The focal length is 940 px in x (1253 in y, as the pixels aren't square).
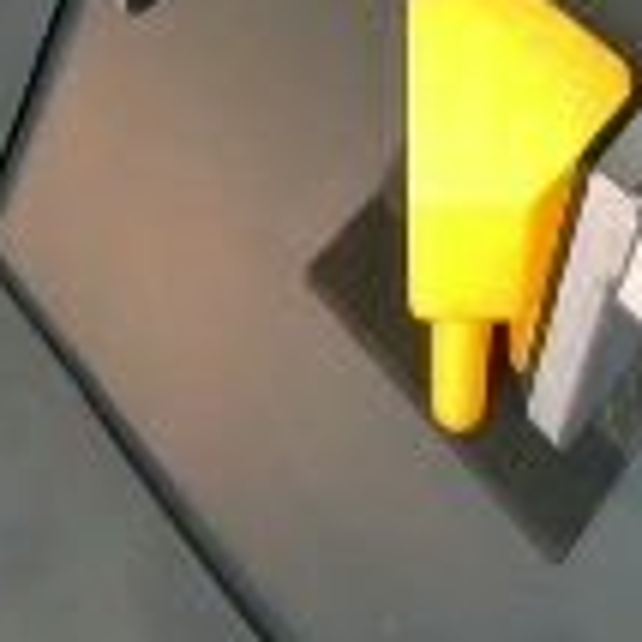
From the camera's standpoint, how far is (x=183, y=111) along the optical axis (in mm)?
412

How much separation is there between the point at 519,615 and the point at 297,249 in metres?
0.14

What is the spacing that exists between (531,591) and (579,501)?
48 millimetres

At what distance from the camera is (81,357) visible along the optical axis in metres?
0.45

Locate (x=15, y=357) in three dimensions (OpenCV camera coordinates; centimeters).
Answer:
(-14.8, 1.3, 45.0)

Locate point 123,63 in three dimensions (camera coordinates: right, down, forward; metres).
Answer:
(-0.090, -0.088, 0.426)

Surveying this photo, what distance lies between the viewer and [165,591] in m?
0.41

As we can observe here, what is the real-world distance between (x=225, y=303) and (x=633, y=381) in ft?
0.57

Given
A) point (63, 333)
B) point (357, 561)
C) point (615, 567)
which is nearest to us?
point (615, 567)

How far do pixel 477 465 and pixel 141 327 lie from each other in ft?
0.58

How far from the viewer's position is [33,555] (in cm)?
41.3

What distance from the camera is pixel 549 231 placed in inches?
9.81

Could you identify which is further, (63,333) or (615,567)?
(63,333)

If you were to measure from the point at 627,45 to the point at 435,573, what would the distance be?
166mm

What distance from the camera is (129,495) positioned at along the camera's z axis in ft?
1.39

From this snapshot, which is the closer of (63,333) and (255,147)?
(255,147)

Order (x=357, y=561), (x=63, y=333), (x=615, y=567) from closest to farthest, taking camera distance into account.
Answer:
1. (x=615, y=567)
2. (x=357, y=561)
3. (x=63, y=333)

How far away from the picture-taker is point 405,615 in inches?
14.98

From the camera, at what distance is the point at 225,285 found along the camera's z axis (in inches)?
16.09

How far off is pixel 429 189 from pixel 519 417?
0.366ft

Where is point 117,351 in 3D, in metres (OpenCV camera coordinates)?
(-0.096, 0.011, 0.440)

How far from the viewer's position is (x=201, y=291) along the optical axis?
1.362 feet
